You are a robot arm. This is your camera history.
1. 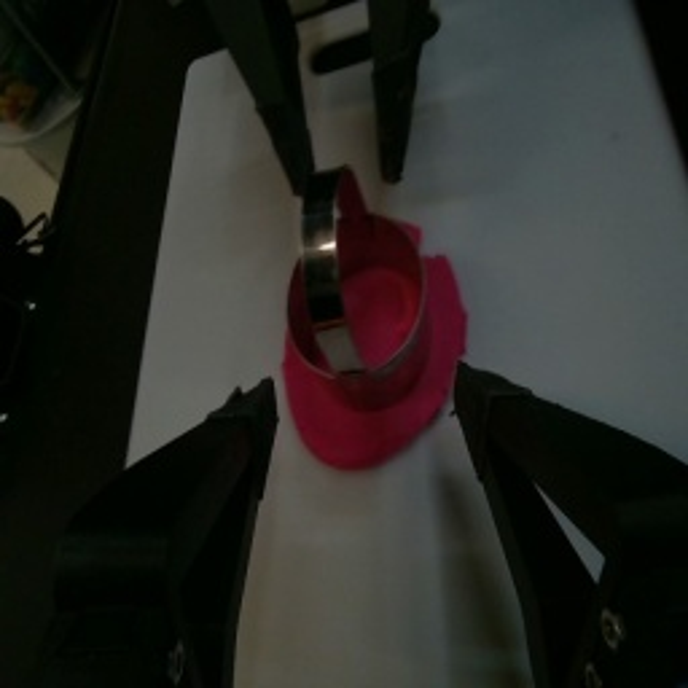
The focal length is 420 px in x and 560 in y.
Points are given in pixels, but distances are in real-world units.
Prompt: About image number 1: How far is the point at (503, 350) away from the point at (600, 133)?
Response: About 103 mm, straight-line.

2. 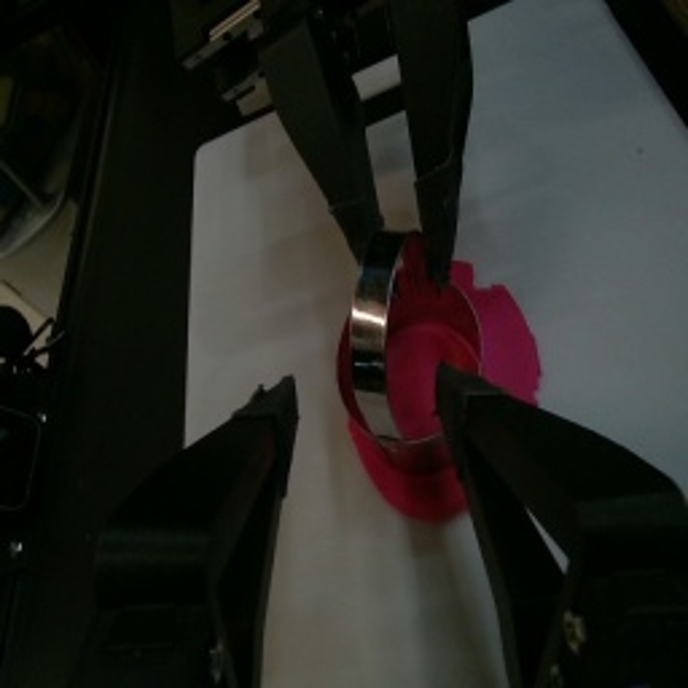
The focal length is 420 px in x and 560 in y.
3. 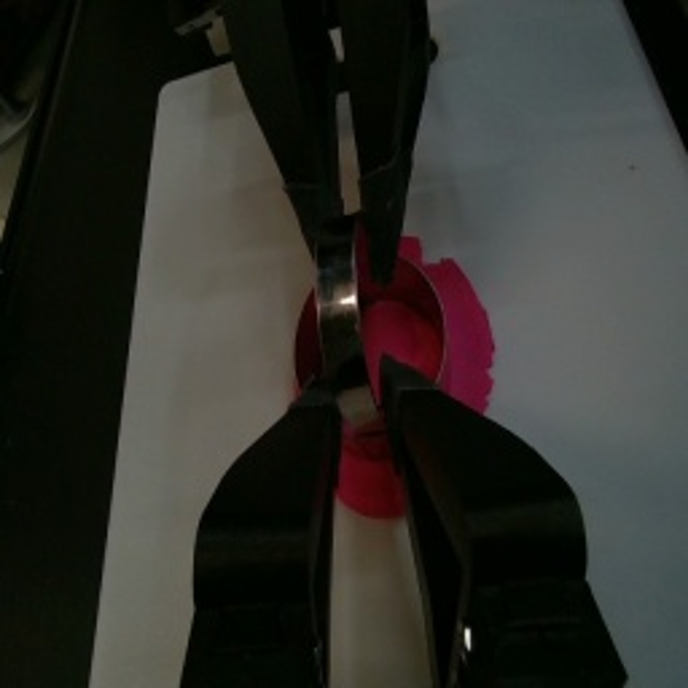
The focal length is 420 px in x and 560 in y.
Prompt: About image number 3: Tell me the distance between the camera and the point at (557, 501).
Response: I'd say 72 mm.

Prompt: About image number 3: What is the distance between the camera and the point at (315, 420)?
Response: 107 mm from the camera.

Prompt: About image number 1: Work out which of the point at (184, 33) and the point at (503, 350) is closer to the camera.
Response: That would be the point at (503, 350).

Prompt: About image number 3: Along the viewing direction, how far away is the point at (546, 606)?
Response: About 68 mm.

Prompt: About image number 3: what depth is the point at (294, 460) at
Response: The camera is 89 mm from the point at (294, 460).

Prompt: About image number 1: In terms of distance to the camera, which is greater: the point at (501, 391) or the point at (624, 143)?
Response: The point at (624, 143) is further away.

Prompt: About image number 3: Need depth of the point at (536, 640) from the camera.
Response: Roughly 64 mm.

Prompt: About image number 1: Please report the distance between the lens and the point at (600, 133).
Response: Roughly 211 mm from the viewpoint.

